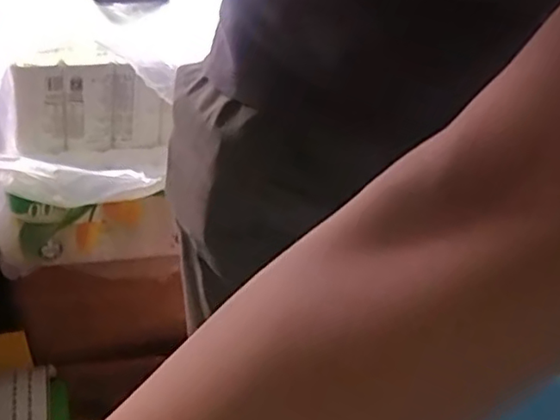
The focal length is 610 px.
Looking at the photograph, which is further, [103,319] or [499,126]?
[103,319]

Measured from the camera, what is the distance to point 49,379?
0.992 m

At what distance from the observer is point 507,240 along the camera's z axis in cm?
17.9

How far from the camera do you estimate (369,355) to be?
0.571 feet

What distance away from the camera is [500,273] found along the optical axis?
0.583 ft

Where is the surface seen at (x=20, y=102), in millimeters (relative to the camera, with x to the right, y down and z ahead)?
(-337, -140, 748)

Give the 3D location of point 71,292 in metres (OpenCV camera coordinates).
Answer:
(-0.366, 0.145, 1.028)

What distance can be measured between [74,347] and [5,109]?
451mm

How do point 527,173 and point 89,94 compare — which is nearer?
point 527,173

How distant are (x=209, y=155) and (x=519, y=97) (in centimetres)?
28.8

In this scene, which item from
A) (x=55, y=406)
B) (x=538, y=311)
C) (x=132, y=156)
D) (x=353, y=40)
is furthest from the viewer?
(x=55, y=406)

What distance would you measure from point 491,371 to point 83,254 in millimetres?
727

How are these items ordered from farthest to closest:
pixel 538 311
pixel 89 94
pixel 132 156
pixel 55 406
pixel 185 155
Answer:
pixel 55 406
pixel 132 156
pixel 89 94
pixel 185 155
pixel 538 311

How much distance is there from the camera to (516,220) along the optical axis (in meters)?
0.179

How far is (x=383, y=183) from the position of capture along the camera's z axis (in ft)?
0.705

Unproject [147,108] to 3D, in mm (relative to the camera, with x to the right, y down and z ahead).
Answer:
(-185, -141, 831)

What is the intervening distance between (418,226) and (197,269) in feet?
1.195

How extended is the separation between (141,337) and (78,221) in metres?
0.370

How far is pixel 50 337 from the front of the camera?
100.4 centimetres

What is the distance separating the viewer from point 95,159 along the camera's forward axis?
2.781ft

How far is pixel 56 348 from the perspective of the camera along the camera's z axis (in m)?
1.011

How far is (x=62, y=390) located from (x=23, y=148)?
441 mm

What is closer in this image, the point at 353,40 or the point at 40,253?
the point at 353,40
